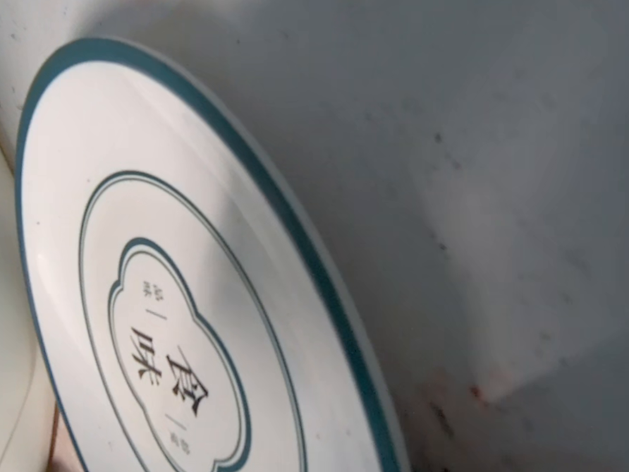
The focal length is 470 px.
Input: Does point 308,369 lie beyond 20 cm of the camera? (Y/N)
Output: N.
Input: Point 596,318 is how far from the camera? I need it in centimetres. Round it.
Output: 7 cm.
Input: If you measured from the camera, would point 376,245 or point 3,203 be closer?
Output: Point 376,245.
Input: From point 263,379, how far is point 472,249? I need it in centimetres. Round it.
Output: 5 cm.
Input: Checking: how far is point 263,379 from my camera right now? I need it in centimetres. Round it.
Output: 11 cm.
